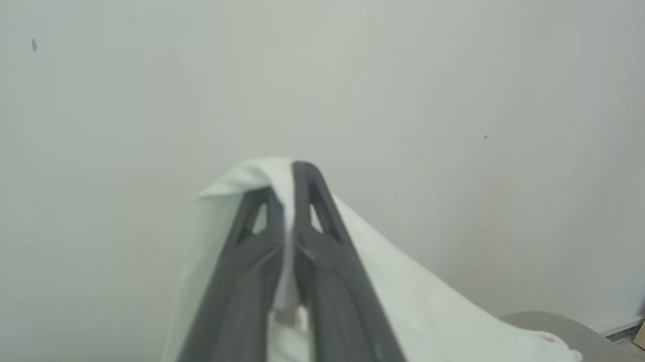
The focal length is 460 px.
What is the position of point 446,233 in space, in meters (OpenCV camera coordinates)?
(0.178, 0.074, 0.698)

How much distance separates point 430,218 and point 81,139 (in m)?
0.472

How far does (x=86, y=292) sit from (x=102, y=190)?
0.359 feet

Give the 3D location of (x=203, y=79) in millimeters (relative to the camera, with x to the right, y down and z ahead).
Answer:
(-112, -96, 413)

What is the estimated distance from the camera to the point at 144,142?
40.7 centimetres

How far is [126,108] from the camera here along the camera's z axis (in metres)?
0.385

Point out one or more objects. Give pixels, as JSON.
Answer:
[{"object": "white sleeve", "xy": [460, 358]}]

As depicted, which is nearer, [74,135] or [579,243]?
[74,135]

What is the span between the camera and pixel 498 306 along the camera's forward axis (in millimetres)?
854

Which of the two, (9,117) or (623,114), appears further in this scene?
(623,114)

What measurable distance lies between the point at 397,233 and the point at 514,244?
268 mm

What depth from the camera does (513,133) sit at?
27.35 inches

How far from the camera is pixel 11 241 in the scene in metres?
0.376

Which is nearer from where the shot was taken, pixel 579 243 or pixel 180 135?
pixel 180 135

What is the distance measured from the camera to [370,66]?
0.511m

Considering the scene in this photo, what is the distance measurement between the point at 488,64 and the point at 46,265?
0.568 m

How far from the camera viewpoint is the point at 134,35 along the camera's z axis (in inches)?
14.34

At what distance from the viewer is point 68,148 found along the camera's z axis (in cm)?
37.1
